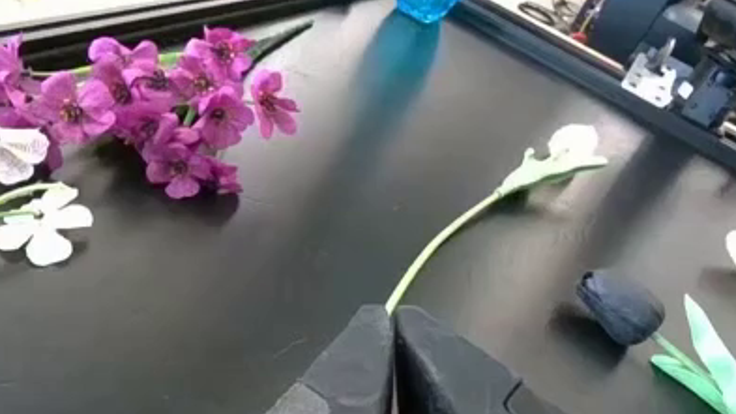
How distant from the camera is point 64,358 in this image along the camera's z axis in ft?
0.685

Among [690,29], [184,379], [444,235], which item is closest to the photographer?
[184,379]

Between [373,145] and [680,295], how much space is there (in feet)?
0.731

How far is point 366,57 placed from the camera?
52.2cm

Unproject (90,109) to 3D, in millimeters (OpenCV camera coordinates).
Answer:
(-129, -45, 277)

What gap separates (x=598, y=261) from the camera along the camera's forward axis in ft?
1.301

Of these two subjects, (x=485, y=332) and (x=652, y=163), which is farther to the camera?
(x=652, y=163)

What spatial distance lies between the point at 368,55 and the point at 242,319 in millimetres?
332

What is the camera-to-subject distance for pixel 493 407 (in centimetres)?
6.8

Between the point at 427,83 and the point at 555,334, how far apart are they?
27.1 centimetres

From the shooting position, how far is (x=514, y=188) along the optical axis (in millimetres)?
406

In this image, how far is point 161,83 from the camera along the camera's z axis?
0.316 metres

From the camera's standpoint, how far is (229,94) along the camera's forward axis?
304 mm

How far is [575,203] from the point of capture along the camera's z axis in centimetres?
44.8

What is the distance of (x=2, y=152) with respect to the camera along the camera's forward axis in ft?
0.832

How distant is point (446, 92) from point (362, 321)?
1.468ft

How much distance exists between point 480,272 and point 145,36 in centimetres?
26.5

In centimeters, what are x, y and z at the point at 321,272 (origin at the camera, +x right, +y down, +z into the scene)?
(-2.3, 3.2, 29.2)

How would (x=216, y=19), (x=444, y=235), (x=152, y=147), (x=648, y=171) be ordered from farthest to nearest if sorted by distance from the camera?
1. (x=648, y=171)
2. (x=216, y=19)
3. (x=444, y=235)
4. (x=152, y=147)

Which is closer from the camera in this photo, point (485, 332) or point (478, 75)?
point (485, 332)

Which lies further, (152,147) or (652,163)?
(652,163)

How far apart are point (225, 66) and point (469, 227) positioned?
0.169 m

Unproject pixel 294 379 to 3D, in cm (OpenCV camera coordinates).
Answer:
(-2.9, 6.9, 23.9)
